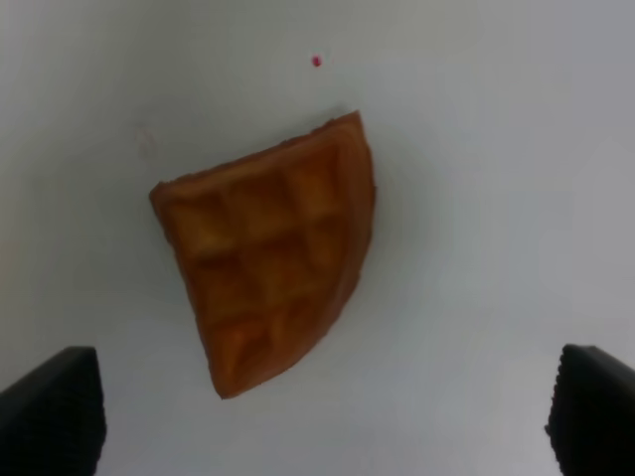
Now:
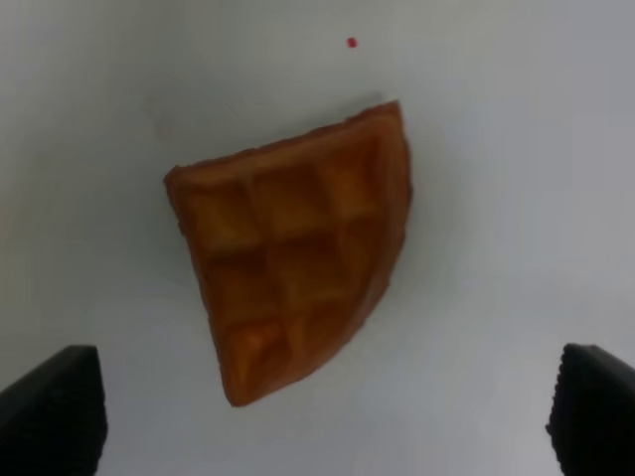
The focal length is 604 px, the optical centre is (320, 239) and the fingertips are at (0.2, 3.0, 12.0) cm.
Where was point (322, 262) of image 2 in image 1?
[295, 260]
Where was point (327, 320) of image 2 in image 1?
[303, 314]
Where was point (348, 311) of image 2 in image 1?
[322, 305]
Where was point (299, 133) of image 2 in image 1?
[271, 145]
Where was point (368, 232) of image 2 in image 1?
[335, 229]
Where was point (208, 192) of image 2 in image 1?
[189, 203]
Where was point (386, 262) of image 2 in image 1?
[354, 258]
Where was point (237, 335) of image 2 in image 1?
[222, 333]
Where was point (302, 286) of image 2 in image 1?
[279, 283]
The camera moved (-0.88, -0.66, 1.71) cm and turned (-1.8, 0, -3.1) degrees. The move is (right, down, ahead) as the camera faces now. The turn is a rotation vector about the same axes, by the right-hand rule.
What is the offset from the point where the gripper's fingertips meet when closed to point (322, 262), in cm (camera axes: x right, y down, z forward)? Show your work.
Match in image 1: (295, 260)
Lens distortion: small
Without the rotation = (295, 260) rotated by (1.8, 0, 3.1) degrees = (294, 240)
Parallax in x = 294 - 322 = -28 px
Pixels from centre = 294 - 320 = -26 px
Depth = (focal length * move right - pixels from centre * move ahead) / parallax = (604 * (-0.88) - (-26) * 1.71) / (-28) = (-531.52 - (-44.46)) / (-28) = -487.06 / (-28) = 17.4 cm
Right of the camera = (x - centre x) * depth / focal length = (322 - 320) * 17.4 / 604 = 0.1 cm
Down from the camera = (y - centre y) * depth / focal length = (262 - 239) * 17.4 / 604 = 0.7 cm
From the fingertips = (right, down, depth) - fingertips = (0.1, 0.7, 17.4) - (0.2, 3.0, 12.0) = (-0.1, -2.3, 5.4) cm
Between the fingers? no
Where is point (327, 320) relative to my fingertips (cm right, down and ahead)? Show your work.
Match in image 1: (303, 314)
Lens distortion: small
Without the rotation = (303, 314) rotated by (1.8, 0, 3.1) degrees = (300, 294)
Parallax in x = 300 - 327 = -27 px
Pixels from centre = 300 - 320 = -20 px
Depth = (focal length * move right - pixels from centre * move ahead) / parallax = (604 * (-0.88) - (-20) * 1.71) / (-27) = (-531.52 - (-34.2)) / (-27) = -497.32 / (-27) = 18.4 cm
Right of the camera = (x - centre x) * depth / focal length = (327 - 320) * 18.4 / 604 = 0.2 cm
Down from the camera = (y - centre y) * depth / focal length = (320 - 239) * 18.4 / 604 = 2.5 cm
From the fingertips = (right, down, depth) - fingertips = (0.2, 2.5, 18.4) - (0.2, 3.0, 12.0) = (0.0, -0.5, 6.4) cm
Between the fingers? no
